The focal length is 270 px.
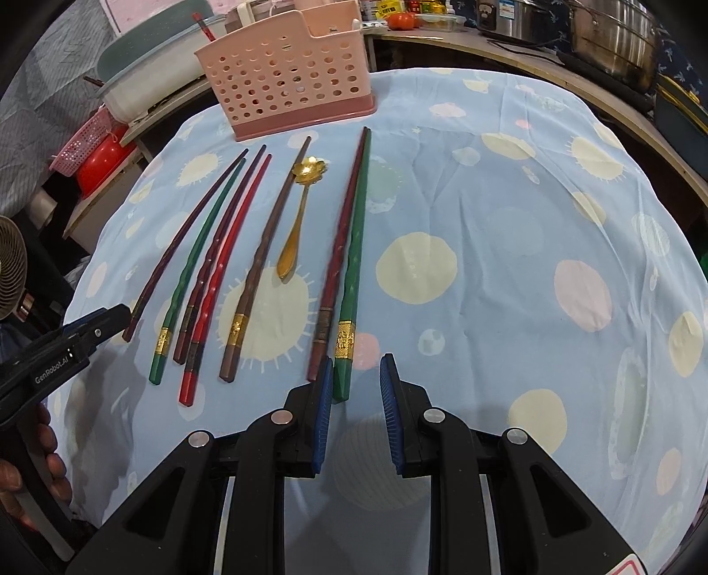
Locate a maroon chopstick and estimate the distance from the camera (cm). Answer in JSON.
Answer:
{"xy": [329, 283], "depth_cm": 15.8}

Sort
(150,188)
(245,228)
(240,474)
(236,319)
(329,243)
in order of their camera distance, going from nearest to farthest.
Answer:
(240,474)
(236,319)
(329,243)
(245,228)
(150,188)

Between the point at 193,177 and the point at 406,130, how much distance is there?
9.72 inches

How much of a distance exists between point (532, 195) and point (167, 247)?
1.032 ft

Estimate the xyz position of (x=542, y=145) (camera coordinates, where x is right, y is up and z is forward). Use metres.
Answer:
(0.183, 0.150, 0.192)

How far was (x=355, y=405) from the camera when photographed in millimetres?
122

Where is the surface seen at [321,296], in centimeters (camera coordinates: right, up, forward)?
(-2.0, 0.1, 15.6)

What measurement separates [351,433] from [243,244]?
149 mm

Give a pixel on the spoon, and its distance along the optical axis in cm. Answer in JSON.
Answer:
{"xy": [296, 220], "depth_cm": 19.0}

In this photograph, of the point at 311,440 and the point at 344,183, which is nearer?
the point at 311,440

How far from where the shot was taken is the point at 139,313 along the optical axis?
0.583ft

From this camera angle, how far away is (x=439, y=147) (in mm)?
206

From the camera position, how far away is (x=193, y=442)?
61 millimetres

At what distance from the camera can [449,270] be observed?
0.15 metres

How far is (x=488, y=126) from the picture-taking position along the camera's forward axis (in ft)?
0.71

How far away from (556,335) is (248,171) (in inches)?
11.24

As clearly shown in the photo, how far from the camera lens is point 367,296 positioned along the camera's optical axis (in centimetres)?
15.1

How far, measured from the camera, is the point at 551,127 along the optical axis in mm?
201

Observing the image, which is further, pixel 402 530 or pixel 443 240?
pixel 443 240

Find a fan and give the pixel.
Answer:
(11, 265)
